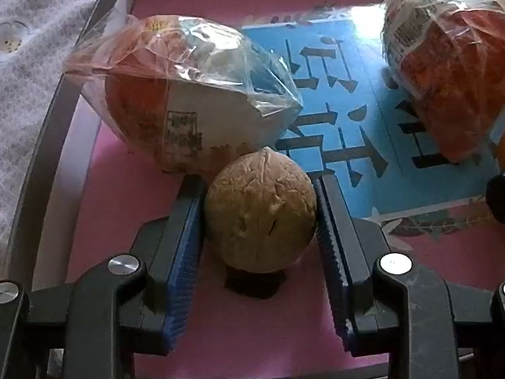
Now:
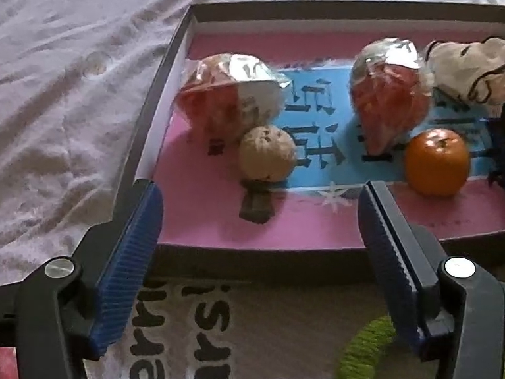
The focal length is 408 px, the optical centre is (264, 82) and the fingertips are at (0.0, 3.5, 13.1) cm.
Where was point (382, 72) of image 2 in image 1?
[462, 25]
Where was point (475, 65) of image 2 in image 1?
out of view
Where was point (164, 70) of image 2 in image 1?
[90, 37]
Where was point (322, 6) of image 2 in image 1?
out of view
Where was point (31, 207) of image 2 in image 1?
out of view
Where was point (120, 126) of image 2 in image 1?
[31, 131]
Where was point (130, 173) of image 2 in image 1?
[34, 215]
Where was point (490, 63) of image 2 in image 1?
out of view
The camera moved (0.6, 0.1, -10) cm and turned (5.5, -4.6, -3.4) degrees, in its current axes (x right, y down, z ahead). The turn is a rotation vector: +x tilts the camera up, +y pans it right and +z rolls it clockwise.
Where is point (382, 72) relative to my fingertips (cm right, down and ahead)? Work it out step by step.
Match in image 1: (462, 25)
Lens distortion: noticeable, but triangulation still works here
With the camera's turn undone = (462, 25) rotated by (-5.5, 4.6, 3.4) degrees = (505, 76)
Parallax in x = 505 - 382 = 123 px
Pixels from centre = 505 - 264 = 241 px
Depth = (focal length × move right - pixels from centre × move ahead) / parallax = (408 × 0.6 - 241 × (-10)) / 123 = (244.8 - (-2410)) / 123 = 2654.8 / 123 = 21.6 cm
Right of the camera ≈ 6.5 cm
Down from the camera ≈ -0.5 cm
From the fingertips = (right, down, depth) - fingertips = (6.5, -0.5, 21.6) - (0.0, 3.5, 13.1) = (6.5, -4.0, 8.5) cm
If I closed now, would that point be between the fingertips? no
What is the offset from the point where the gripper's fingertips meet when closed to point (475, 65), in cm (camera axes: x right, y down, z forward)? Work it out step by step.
Match in image 1: out of view, so can't triangulate
Depth by eye ≈ 22.2 cm
Right of the camera ≈ 12.7 cm
Down from the camera ≈ -1.0 cm
From the fingertips = (right, down, depth) - fingertips = (12.7, -1.0, 22.2) - (0.0, 3.5, 13.1) = (12.7, -4.5, 9.1) cm
If I closed now, would that point be between the fingertips? no
